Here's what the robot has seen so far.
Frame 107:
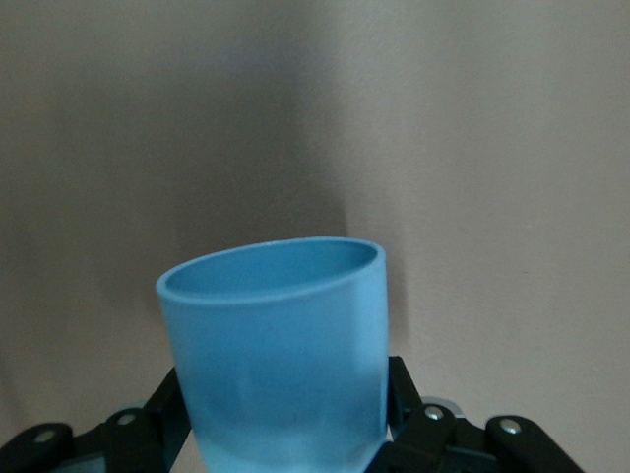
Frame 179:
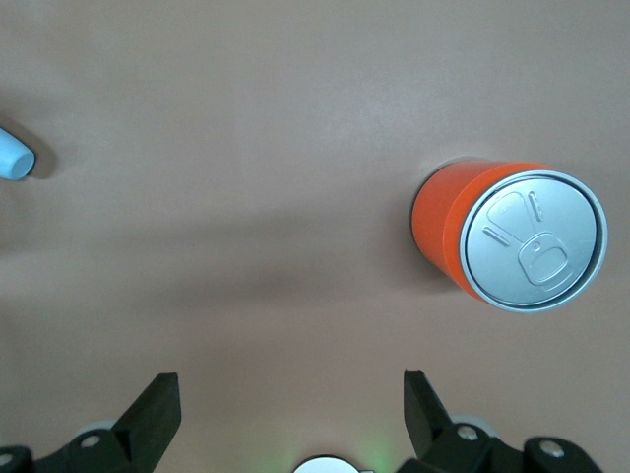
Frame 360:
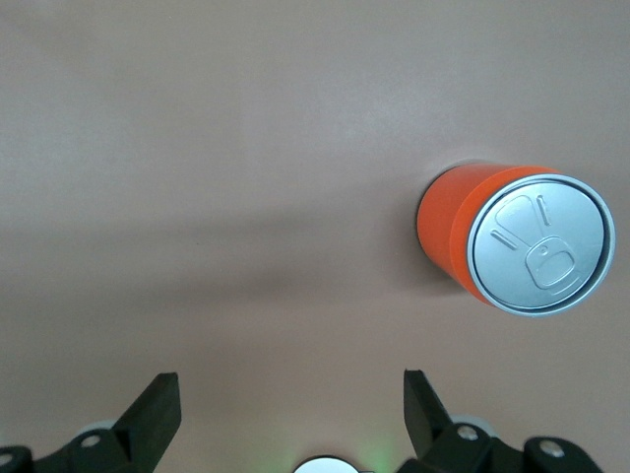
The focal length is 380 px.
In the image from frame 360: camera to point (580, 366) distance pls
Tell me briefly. Roughly 66.9 cm from the viewpoint.
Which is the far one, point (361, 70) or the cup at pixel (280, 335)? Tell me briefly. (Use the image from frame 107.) point (361, 70)
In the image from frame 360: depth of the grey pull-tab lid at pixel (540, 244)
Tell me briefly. 42.4 cm from the camera.
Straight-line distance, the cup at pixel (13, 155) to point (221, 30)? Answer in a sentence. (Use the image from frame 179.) I get 36.3 cm.
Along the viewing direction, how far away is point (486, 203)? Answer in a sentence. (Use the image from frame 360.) It's about 41.9 cm away.
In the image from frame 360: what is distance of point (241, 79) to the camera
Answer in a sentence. The camera is 58.0 cm from point (241, 79).
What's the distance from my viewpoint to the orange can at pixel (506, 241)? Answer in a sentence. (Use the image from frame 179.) The camera is 42.5 cm from the orange can at pixel (506, 241).
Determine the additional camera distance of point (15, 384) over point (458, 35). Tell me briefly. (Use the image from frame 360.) by 13.3 cm
